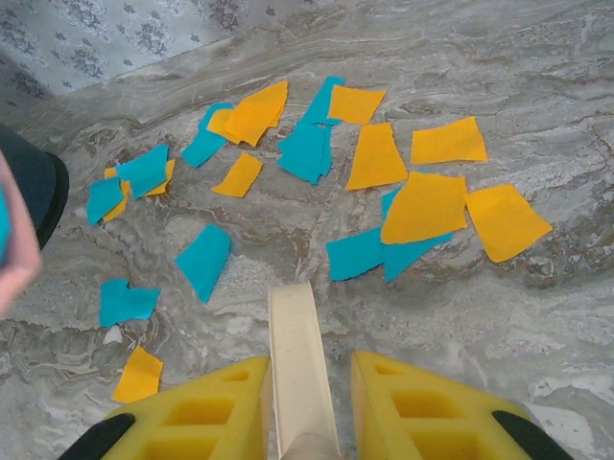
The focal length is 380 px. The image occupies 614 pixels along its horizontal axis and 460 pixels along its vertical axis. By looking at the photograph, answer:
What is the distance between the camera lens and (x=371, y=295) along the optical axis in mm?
294

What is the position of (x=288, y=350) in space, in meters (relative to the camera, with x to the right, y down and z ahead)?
(-0.008, 0.049, 0.154)

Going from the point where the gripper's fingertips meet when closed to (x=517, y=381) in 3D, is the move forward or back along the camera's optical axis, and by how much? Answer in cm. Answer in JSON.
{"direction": "forward", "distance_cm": 14.4}

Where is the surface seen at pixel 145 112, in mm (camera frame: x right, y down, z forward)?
(-222, -161, 507)

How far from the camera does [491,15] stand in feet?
1.28

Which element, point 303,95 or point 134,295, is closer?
point 134,295

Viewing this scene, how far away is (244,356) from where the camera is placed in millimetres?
304

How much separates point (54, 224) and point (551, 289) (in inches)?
20.48

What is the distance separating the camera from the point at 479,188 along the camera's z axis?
0.31 m

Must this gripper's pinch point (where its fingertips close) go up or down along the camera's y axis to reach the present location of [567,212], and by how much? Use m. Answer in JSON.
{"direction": "up", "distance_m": 0.049}

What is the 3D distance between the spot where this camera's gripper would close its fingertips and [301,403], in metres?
0.05

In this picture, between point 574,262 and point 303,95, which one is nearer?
point 574,262

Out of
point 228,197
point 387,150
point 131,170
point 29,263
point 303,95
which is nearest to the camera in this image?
point 29,263

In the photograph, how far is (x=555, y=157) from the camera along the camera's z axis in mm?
297

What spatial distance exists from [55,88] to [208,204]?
41.3 cm

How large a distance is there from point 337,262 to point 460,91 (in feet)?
0.67

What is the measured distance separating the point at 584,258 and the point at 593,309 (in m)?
0.04

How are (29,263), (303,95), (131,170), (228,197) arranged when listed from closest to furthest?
1. (29,263)
2. (228,197)
3. (303,95)
4. (131,170)

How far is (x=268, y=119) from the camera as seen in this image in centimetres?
42.1

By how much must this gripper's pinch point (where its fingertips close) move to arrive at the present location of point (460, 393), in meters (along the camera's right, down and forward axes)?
(0.027, -0.005, -0.024)

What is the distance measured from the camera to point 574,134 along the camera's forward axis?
0.30m

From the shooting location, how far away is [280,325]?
0.531 ft

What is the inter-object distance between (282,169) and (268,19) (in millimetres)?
259

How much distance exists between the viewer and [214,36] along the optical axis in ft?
1.73

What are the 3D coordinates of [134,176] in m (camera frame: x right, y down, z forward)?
(-0.208, -0.064, 0.448)

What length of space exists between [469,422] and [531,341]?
22.6cm

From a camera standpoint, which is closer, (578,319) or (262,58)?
(578,319)
